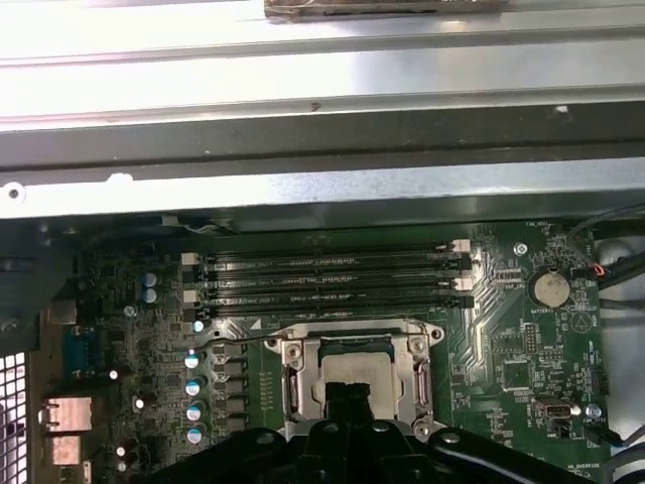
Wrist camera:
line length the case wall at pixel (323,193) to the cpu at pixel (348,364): 156 millimeters
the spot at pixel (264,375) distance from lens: 229 millimeters
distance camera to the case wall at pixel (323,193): 84 millimeters
